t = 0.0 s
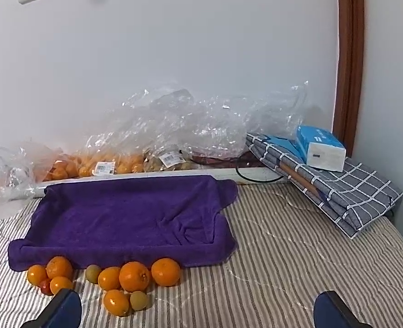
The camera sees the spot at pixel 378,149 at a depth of 23.9 inches.
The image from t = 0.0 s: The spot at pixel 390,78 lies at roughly 21.0 inches from the camera.
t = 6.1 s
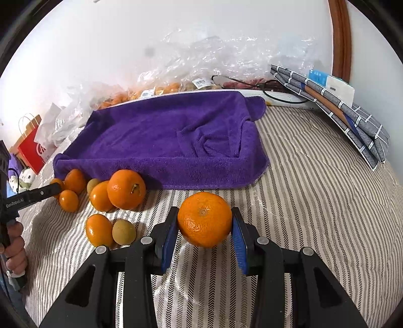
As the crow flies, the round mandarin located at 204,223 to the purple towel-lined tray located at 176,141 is 6.1 inches.
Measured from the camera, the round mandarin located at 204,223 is 3.7 inches away.
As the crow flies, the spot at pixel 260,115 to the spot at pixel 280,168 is 5.3 inches.
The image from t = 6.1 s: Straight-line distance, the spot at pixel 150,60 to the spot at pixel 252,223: 20.3 inches.
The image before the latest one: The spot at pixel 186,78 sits 26.6 inches from the camera.
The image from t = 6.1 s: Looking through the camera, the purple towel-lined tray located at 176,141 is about 8.8 inches away.
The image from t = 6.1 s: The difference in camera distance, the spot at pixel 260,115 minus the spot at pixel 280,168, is 3.5 inches.
